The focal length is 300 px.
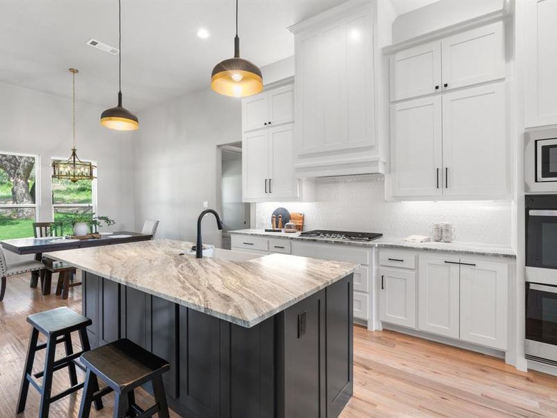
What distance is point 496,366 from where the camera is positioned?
8.05 ft

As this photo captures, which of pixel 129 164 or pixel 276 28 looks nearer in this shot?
pixel 276 28

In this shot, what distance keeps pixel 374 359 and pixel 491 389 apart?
783 mm

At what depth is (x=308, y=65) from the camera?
3.49m

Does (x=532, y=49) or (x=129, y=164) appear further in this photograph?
(x=129, y=164)

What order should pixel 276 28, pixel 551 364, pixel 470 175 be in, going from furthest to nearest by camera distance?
pixel 276 28 > pixel 470 175 > pixel 551 364

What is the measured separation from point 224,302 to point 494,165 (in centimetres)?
258

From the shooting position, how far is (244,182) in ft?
14.4

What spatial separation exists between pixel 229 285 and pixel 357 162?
2.16 metres

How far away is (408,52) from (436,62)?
29cm

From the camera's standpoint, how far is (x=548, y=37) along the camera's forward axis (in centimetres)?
227

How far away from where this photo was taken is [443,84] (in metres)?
2.84

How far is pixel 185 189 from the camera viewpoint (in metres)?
5.76

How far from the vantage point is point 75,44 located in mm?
3923

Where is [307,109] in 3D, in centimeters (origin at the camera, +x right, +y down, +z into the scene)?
(33, -115, 352)

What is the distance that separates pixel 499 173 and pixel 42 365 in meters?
4.08

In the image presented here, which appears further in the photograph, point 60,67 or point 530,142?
point 60,67

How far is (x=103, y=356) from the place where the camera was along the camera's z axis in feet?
4.71

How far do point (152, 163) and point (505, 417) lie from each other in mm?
6571

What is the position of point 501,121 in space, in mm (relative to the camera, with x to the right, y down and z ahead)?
(1850, -726, 2597)

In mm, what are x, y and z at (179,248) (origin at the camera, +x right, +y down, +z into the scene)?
(-871, 346, 2650)

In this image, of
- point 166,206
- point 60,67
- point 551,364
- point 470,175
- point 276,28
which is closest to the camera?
point 551,364

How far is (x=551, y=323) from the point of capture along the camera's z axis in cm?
227
